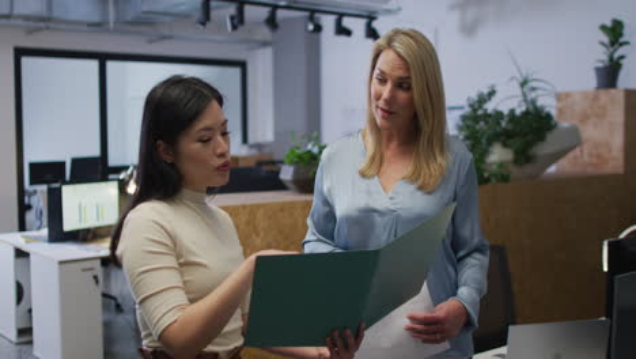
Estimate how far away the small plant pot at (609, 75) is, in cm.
532.4
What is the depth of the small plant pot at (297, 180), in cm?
318.2
